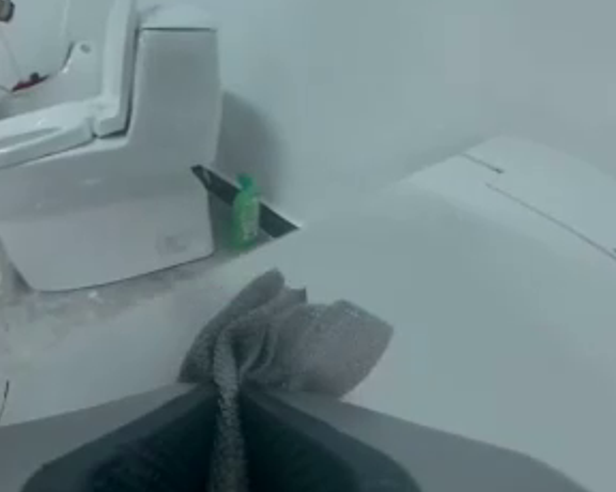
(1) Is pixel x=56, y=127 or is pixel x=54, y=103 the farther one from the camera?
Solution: pixel x=54, y=103
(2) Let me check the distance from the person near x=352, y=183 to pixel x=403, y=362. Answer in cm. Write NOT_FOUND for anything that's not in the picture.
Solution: NOT_FOUND
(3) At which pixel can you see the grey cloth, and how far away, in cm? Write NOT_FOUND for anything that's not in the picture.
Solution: x=266, y=356, 12.4 cm
